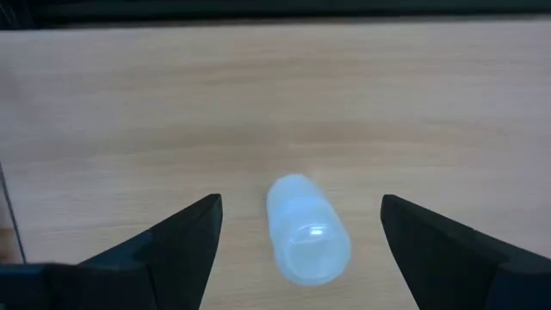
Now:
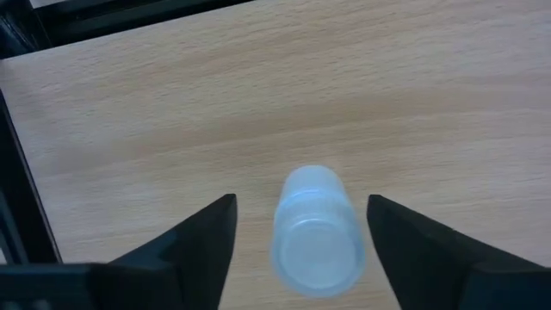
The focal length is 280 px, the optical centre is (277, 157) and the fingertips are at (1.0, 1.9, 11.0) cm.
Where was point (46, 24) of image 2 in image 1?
[30, 0]
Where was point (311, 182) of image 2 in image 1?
[300, 190]
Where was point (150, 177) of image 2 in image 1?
[136, 173]
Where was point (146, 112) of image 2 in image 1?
[141, 109]
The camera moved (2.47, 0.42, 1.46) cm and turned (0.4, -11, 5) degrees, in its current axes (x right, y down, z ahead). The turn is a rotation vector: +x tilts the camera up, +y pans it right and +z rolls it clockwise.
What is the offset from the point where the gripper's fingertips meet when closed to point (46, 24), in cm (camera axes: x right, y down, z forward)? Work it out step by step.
In image 1: (30, 0)
Lens distortion: small
Corrected for the turn = (30, 0) rotated by (-0.4, 11, -5) degrees = (103, 40)
Shift in x = 103 - 46 = 57 px
Pixels from centre = 103 - 277 = -174 px
Depth = (focal length * move right - pixels from centre * move ahead) / shift = (280 * 2.47 - (-174) * 1.46) / 57 = (691.6 - (-254.04)) / 57 = 945.64 / 57 = 16.6 cm
Right of the camera: about -13.9 cm
Down from the camera: about -8.0 cm
From the fingertips = (right, down, depth) - fingertips = (-13.9, -8.0, 16.6) - (1.0, 1.9, 11.0) = (-14.9, -9.9, 5.6) cm
Between the fingers? no
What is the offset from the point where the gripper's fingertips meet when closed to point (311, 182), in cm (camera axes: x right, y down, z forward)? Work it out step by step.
In image 1: (300, 190)
Lens distortion: small
Corrected for the turn = (300, 190) rotated by (-0.4, 11, -5) degrees = (359, 189)
Shift in x = 359 - 311 = 48 px
Pixels from centre = 359 - 277 = 82 px
Depth = (focal length * move right - pixels from centre * move ahead) / shift = (280 * 2.47 - 82 * 1.46) / 48 = (691.6 - 119.72) / 48 = 571.88 / 48 = 11.9 cm
Right of the camera = (x - centre x) * depth / focal length = (311 - 277) * 11.9 / 280 = 1.4 cm
Down from the camera = (y - centre y) * depth / focal length = (182 - 157) * 11.9 / 280 = 1.1 cm
From the fingertips = (right, down, depth) - fingertips = (1.4, 1.1, 11.9) - (1.0, 1.9, 11.0) = (0.4, -0.8, 0.9) cm
Between the fingers? maybe
